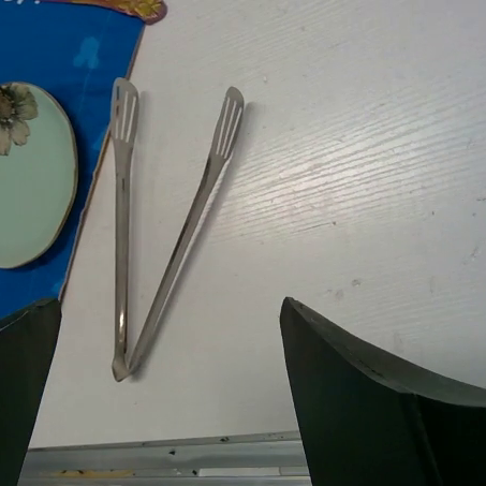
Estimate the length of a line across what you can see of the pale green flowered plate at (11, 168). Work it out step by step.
Physical size ≈ 19.7 cm
Edge pixels: (0, 267), (23, 82)
Size in the image = √((23 − 0)² + (267 − 82)²) = 186 px
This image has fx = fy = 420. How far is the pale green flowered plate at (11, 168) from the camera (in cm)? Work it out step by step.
Distance = focal length × physical size / size in the image = 420 × 19.7 / 186 = 44.5 cm
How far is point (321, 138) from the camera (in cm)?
32.5
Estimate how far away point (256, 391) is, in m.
0.349
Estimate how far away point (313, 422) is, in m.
0.114
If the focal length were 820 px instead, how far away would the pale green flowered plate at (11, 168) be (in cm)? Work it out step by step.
Distance = focal length × physical size / size in the image = 820 × 19.7 / 186 = 86.8 cm
